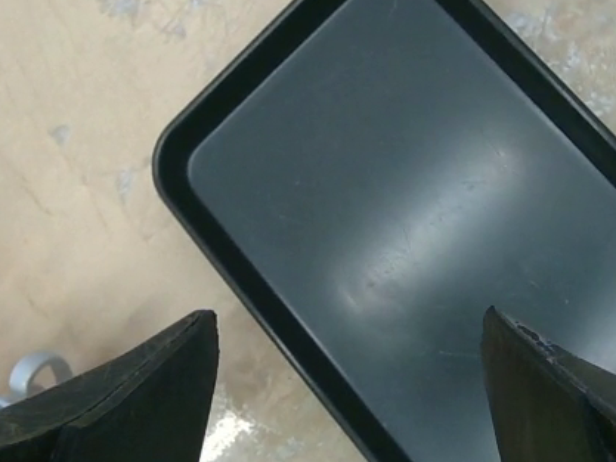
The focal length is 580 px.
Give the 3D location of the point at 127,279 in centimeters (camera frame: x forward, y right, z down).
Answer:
(44.2, -13.3, 3.7)

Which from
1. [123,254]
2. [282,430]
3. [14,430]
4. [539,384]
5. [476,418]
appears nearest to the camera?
[14,430]

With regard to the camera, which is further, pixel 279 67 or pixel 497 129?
pixel 279 67

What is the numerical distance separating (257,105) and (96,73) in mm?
136

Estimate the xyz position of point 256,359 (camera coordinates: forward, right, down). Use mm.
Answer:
(409, -36, 90)

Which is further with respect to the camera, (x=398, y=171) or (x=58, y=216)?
(x=58, y=216)

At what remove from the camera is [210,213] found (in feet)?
1.383

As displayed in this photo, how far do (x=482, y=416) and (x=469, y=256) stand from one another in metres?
0.103

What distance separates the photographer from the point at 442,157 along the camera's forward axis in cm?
37.7

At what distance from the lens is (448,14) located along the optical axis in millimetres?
381

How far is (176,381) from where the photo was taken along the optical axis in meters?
0.115

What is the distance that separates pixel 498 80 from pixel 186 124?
21.2 cm

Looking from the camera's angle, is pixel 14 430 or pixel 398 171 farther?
pixel 398 171

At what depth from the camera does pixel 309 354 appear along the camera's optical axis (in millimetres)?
385

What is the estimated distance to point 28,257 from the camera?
470mm

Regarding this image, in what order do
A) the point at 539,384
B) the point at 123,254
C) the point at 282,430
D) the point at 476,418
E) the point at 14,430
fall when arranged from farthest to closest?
the point at 123,254, the point at 282,430, the point at 476,418, the point at 539,384, the point at 14,430

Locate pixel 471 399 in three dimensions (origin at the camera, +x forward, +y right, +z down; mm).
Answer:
(361, 105, 108)

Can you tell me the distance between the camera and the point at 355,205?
0.393 metres

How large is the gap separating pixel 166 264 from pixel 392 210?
0.561 ft

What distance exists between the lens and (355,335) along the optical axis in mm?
387

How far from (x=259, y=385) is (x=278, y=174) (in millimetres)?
148

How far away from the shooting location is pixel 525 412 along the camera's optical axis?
10.7 centimetres

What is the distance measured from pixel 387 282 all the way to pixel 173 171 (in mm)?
170
